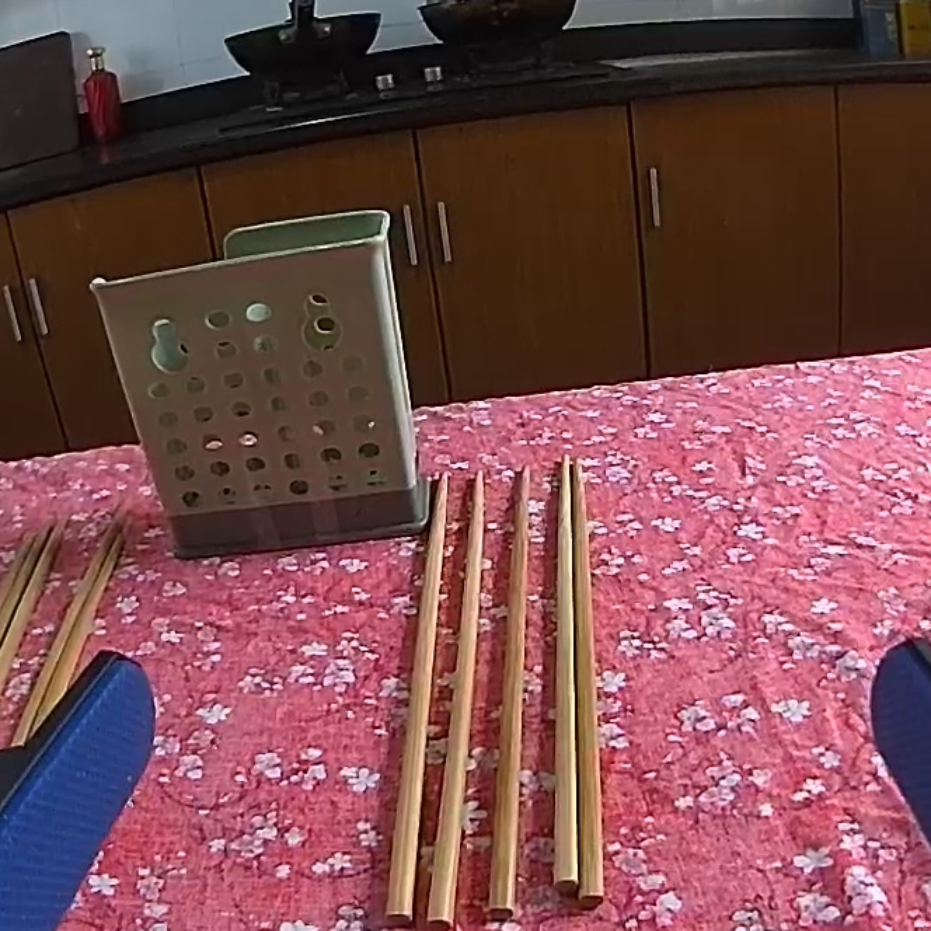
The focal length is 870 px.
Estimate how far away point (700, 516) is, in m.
0.396
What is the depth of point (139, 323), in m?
0.351
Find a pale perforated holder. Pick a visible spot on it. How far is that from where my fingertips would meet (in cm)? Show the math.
Where the fingertips would meet: pixel (521, 645), depth ≈ 12.9 cm
Pale perforated holder: pixel (262, 365), depth ≈ 36.7 cm
Forward = object depth - fingertip depth = 36.7 - 12.9 = 23.8 cm
Right of the fingertips ≈ -11.0 cm
Down from the fingertips ≈ -5.5 cm
Total distance = sqrt(forward^2 + right^2 + down^2) = sqrt(23.8^2 + (-11.0)^2 + (-5.5)^2) = 26.8 cm
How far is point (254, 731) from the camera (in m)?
0.287
